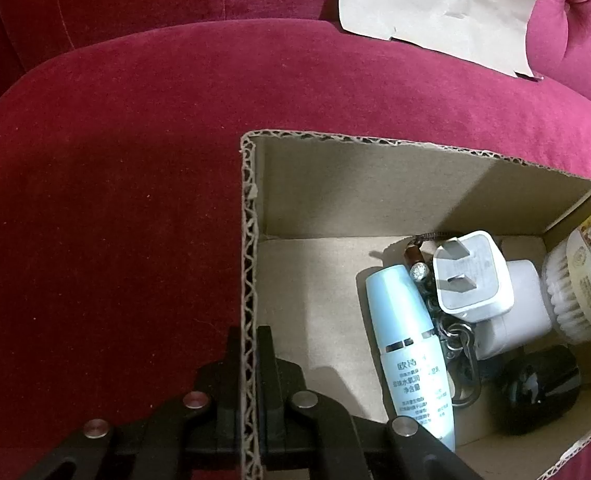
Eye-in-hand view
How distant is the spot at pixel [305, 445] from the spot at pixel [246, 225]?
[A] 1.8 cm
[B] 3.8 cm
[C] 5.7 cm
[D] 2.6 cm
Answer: C
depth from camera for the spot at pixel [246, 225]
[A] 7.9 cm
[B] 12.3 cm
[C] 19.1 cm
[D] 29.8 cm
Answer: A
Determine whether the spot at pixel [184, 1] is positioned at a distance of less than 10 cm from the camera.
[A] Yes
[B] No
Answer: B
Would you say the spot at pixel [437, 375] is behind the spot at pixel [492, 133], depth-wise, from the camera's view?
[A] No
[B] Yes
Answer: A
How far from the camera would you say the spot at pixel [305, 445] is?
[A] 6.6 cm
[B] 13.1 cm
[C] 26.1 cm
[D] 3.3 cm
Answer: A
